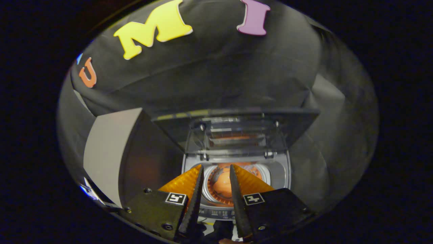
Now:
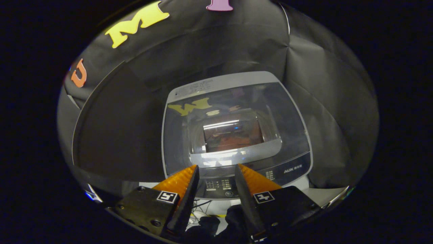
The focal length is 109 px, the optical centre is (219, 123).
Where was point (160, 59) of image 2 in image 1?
[177, 82]
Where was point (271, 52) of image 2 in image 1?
[290, 92]
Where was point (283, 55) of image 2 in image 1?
[302, 98]
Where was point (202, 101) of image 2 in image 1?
moved
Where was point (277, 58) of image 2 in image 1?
[294, 99]
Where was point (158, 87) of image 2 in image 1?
[171, 107]
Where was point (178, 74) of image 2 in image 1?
[193, 99]
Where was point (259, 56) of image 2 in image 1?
[277, 93]
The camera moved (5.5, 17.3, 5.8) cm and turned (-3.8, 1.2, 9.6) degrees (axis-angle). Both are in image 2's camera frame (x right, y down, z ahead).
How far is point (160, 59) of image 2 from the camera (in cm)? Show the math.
Match in image 1: (177, 82)
Lens distortion: too large to triangulate
Depth by eye ≈ 44.4 cm
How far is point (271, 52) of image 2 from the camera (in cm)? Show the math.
Match in image 1: (290, 92)
Lens distortion: too large to triangulate
Depth by eye ≈ 44.5 cm
